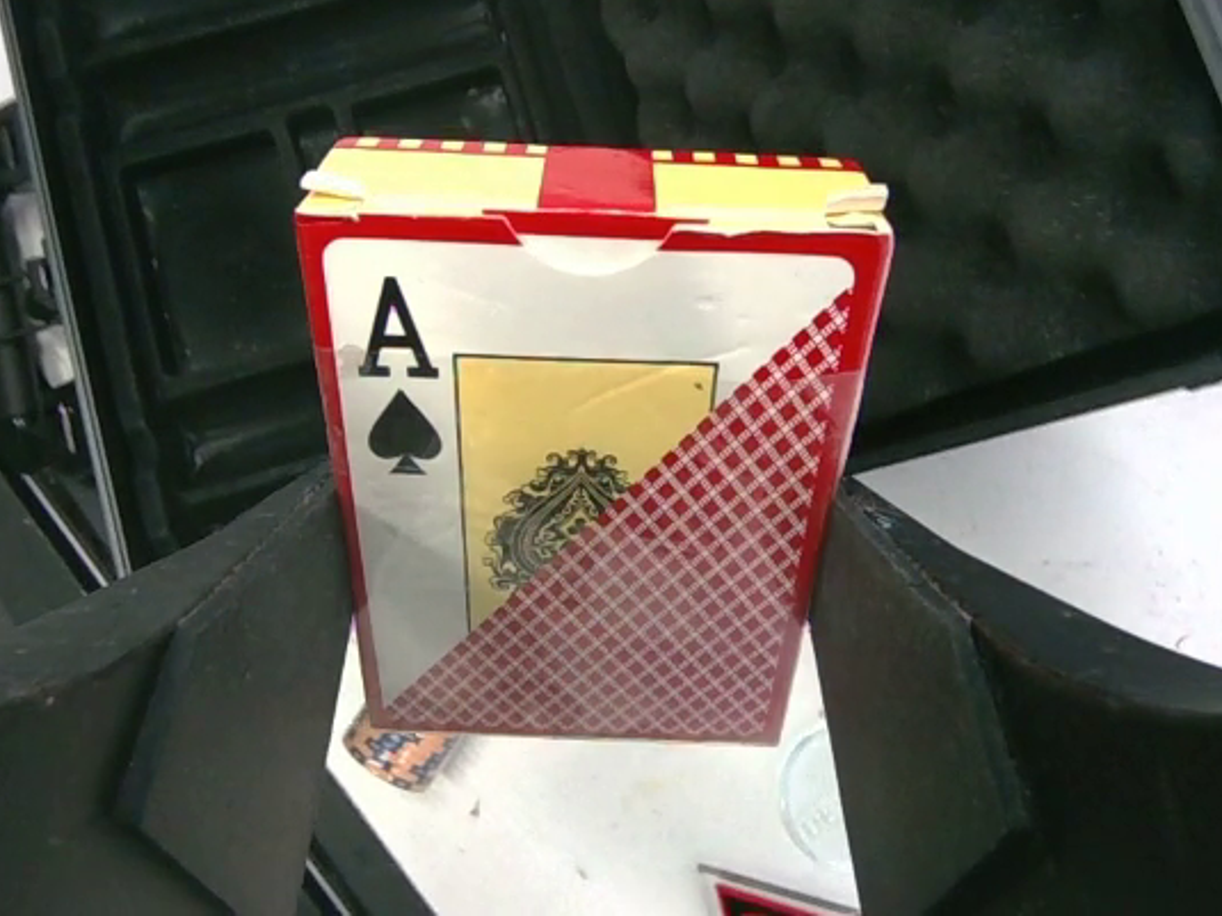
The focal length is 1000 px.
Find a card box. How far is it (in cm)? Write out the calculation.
Location: (590, 309)
Endpoints: (329, 429), (847, 453)
Apparent size = sqrt((847 - 329)**2 + (453 - 429)**2) = 519 px
Real size ~ 6.4 cm
Distance = focal length * real size / apparent size = 1000 * 6.4 / 519 = 12.3 cm
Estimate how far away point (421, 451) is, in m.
0.12
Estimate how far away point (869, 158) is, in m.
0.32
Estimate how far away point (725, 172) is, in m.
0.12
